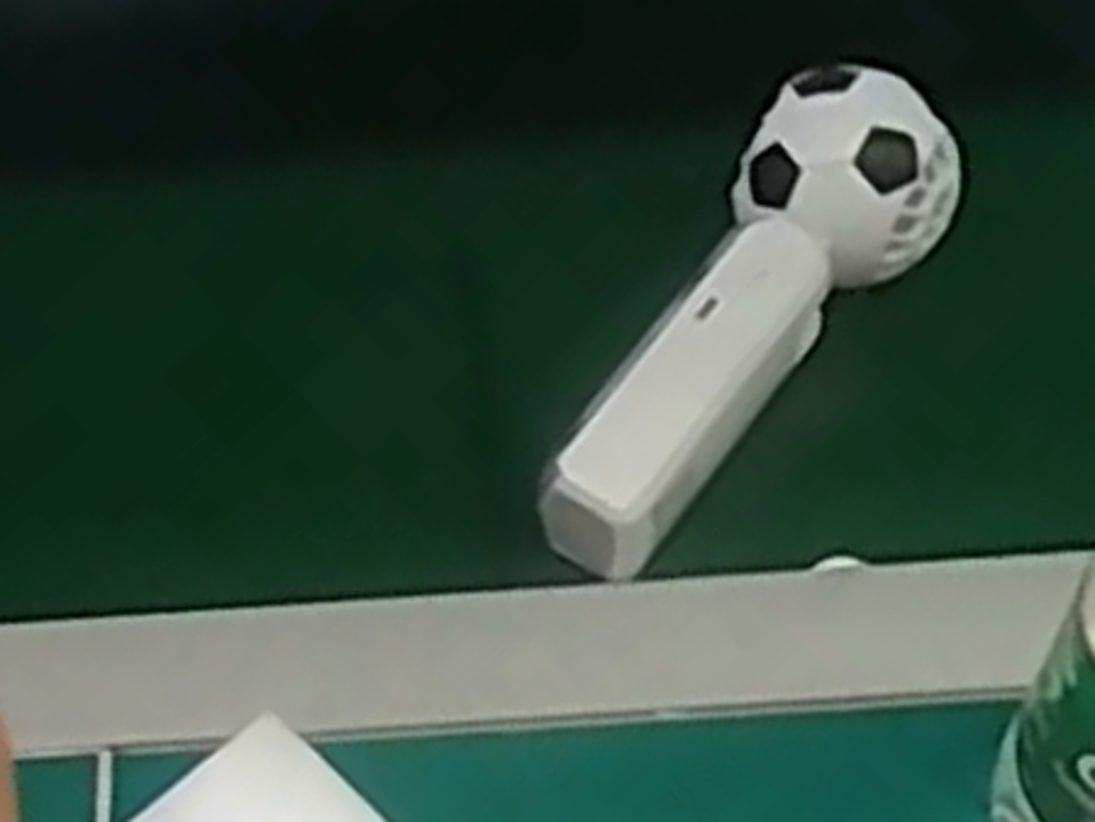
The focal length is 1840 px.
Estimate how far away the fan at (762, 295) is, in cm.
51.3
